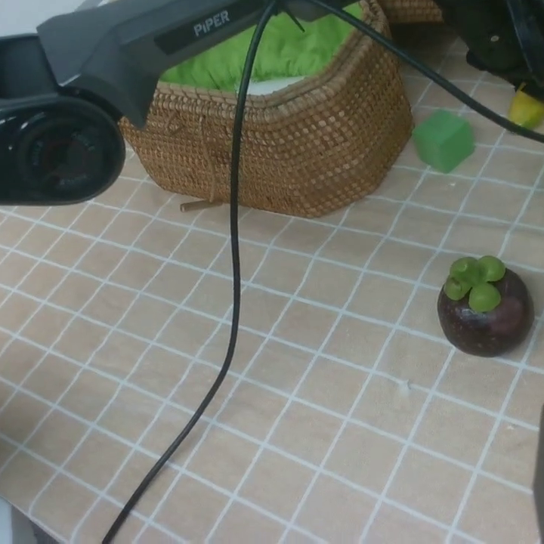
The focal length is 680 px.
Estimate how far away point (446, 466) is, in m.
0.434
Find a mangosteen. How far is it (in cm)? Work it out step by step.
Position in the image: (484, 303)
Opposite edges: (485, 256), (485, 357)
Size in pixels = 357 − 256 = 101 px
True size ≈ 6.7 cm
Depth = focal length × true size ÷ size in pixels = 680 × 6.7 ÷ 101 = 45.1 cm
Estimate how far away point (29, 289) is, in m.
0.663
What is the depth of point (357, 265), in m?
0.559
